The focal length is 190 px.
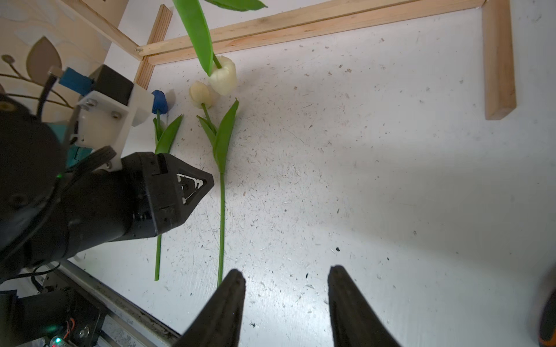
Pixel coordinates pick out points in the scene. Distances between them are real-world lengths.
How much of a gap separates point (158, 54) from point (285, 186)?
1.321 feet

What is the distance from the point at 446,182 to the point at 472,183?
0.02 metres

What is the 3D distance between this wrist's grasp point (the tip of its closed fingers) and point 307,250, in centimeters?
14.7

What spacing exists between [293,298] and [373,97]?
25.0 cm

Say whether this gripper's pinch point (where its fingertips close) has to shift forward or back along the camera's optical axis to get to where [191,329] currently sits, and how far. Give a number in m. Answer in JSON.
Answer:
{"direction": "back", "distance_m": 0.033}

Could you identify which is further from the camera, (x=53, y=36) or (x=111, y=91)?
(x=53, y=36)

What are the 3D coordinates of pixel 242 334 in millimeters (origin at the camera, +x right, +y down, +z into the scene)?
(-50, 189, 239)

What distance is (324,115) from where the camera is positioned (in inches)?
10.51

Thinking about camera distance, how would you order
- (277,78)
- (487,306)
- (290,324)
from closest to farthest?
(487,306) < (290,324) < (277,78)

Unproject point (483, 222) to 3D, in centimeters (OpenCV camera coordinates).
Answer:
(18.9, 4.7, 18.2)

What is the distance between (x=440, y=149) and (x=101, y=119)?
13.33 inches

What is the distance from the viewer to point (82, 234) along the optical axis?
137mm

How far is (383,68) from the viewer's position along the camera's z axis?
25.2cm

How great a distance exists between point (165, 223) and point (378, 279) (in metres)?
0.21

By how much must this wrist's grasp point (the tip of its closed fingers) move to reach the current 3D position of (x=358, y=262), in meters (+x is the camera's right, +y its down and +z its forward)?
(0.083, 0.044, 0.116)

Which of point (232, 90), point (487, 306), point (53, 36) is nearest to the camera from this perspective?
point (487, 306)

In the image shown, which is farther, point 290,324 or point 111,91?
point 290,324

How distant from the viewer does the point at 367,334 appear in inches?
2.38

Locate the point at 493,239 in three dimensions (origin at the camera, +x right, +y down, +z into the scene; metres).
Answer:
(0.192, 0.059, 0.177)

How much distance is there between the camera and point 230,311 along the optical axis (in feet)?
0.23

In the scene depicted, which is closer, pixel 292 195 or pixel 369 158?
pixel 369 158

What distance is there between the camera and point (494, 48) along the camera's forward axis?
7.83 inches

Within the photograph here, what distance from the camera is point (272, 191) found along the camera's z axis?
269 mm

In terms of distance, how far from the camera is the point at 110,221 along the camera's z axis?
0.15 m

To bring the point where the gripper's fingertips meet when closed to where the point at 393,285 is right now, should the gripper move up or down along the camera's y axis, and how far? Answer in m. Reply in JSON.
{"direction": "down", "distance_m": 0.058}

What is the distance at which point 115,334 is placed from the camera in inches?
12.12

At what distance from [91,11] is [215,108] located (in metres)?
0.27
